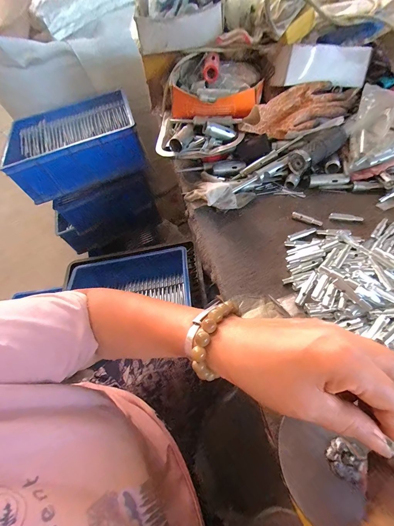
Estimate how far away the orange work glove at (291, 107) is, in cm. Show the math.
Opposite edges: (251, 133), (356, 89)
True size ≈ 22.5 cm
Size in pixels = √((356 − 251)² + (133 − 89)²) = 114 px
Focal length ≈ 240 px
Distance from the camera = focal length × true size ÷ size in pixels = 240 × 22.5 ÷ 114 = 47.4 cm
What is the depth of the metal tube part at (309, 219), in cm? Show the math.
Opposite edges: (291, 214), (322, 225)
True size ≈ 5.8 cm
Size in pixels = √((322 − 291)² + (225 − 214)²) = 33 px
Distance from the camera = focal length × true size ÷ size in pixels = 240 × 5.8 ÷ 33 = 42.2 cm
